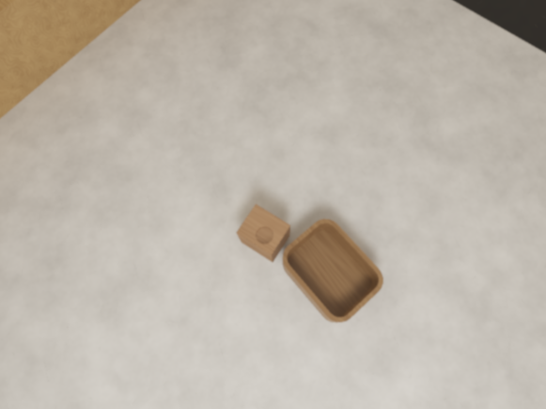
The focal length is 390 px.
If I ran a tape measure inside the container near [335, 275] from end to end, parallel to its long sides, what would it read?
Approximately 122 millimetres
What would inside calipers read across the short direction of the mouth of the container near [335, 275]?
Approximately 89 millimetres
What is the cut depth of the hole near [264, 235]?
Approximately 7 millimetres
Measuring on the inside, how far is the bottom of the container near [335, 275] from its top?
Approximately 50 millimetres
